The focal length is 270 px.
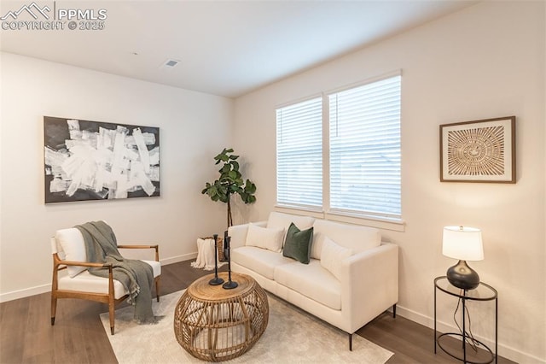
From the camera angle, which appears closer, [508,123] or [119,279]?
[508,123]

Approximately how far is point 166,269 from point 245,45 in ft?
11.5

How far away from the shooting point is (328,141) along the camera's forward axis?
359 centimetres

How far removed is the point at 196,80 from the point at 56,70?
1.79 metres

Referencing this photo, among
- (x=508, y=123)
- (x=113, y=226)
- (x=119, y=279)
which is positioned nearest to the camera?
(x=508, y=123)

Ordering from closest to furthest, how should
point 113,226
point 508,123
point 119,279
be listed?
point 508,123 → point 119,279 → point 113,226

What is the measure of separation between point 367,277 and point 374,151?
142 cm

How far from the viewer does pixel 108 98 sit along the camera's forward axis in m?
3.93

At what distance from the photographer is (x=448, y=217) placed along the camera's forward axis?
2.52m

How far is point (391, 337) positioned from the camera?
96.7 inches

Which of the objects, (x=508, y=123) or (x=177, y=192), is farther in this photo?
(x=177, y=192)

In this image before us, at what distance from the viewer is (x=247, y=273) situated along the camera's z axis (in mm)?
3463

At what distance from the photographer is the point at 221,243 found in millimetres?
4500

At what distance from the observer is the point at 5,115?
10.5ft

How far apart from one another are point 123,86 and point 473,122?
4.45 metres

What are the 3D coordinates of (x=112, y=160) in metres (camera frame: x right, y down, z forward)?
(-2.36, -0.32, 3.93)

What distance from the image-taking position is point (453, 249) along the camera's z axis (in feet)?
6.97

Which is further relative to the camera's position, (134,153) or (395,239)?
(134,153)

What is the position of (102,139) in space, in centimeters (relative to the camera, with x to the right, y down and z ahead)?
(-244, -60, 384)

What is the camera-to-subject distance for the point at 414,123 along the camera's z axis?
275 centimetres

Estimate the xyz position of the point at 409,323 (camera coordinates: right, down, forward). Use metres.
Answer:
(1.38, 1.42, 2.70)

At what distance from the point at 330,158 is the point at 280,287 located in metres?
1.74

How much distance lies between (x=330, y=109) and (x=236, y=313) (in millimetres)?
2645
